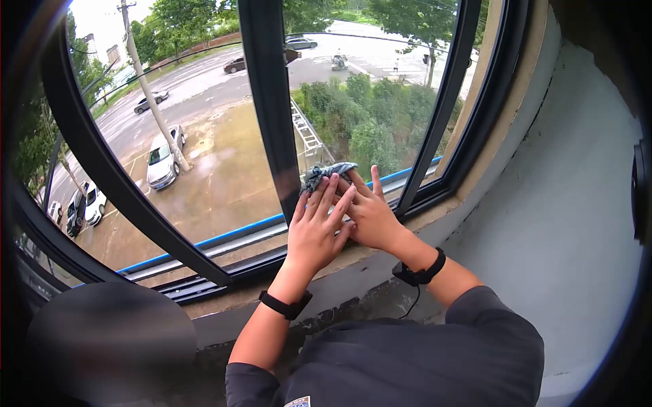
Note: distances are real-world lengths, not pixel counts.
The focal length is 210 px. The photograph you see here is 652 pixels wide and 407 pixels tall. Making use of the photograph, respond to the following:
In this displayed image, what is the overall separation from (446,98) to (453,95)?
0.02 meters

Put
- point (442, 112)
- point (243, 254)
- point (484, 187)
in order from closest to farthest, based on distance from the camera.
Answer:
point (442, 112), point (243, 254), point (484, 187)

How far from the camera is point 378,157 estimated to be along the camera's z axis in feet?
16.42

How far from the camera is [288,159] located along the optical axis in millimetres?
329

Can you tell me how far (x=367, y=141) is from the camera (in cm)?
518.8

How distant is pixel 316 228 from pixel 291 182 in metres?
0.09

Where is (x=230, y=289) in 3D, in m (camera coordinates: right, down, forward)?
(-0.301, 0.293, 0.544)

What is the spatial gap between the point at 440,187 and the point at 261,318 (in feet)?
2.43

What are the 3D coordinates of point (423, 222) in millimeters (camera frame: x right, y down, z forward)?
(336, 103, 692)

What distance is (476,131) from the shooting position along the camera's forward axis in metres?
0.53

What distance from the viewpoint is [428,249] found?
1.193ft

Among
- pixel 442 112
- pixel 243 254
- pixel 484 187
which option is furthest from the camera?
pixel 484 187

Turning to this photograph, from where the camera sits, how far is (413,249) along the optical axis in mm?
362

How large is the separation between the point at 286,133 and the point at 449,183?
0.68 meters

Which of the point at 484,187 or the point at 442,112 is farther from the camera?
the point at 484,187

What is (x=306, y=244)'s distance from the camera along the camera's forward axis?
0.35m

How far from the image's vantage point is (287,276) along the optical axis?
337 mm

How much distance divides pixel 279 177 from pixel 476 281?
17.73 inches

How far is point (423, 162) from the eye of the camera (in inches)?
18.62

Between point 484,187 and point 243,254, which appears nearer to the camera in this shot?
point 243,254

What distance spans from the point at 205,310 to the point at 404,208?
72.0 cm

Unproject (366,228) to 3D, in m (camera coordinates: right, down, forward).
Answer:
(0.067, 0.063, 0.369)
